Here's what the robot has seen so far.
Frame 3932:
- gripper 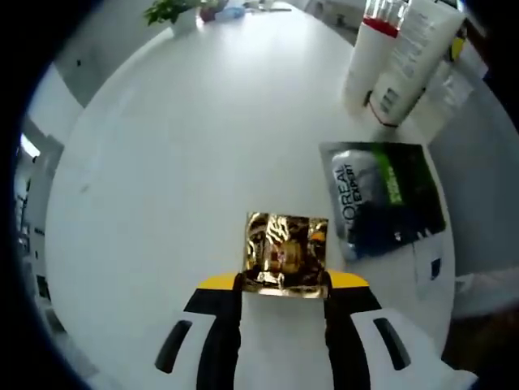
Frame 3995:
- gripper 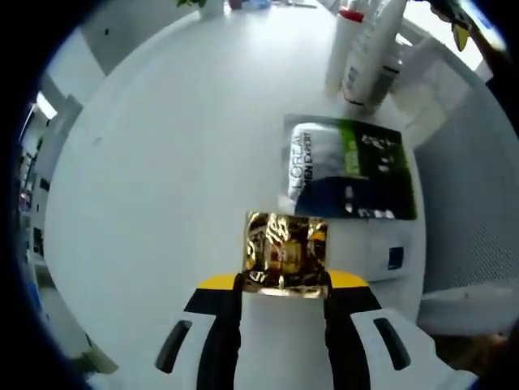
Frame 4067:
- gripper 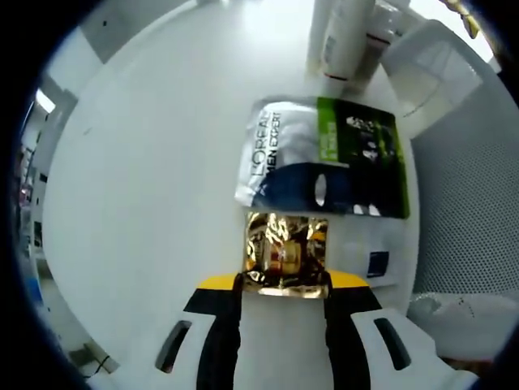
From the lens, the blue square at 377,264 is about 12.0 centimetres away.
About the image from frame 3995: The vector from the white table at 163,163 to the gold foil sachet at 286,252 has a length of 17.6 centimetres.
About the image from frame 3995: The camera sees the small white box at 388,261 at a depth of 13.6 centimetres.
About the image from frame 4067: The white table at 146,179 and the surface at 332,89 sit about 21.2 centimetres from each other.
